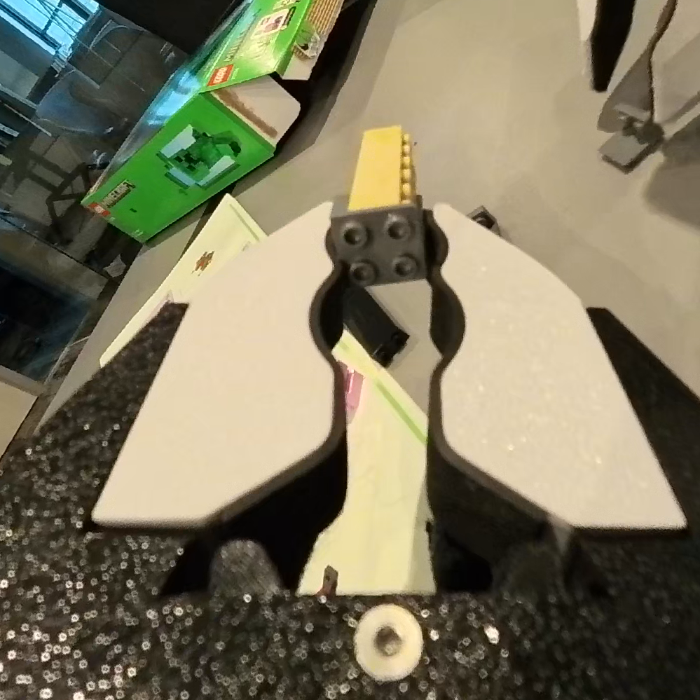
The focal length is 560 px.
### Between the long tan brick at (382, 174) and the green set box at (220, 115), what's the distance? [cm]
It comes to 35.6 cm.

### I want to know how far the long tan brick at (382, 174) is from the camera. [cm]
Roughly 11.3 cm.

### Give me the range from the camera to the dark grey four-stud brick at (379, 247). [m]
I'd estimate 0.103 m.

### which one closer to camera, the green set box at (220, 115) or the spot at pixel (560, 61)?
The spot at pixel (560, 61), it seems.

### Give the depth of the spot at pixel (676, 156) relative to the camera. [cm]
Somewhere near 16.3 cm.

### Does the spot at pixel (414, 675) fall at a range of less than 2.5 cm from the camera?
no

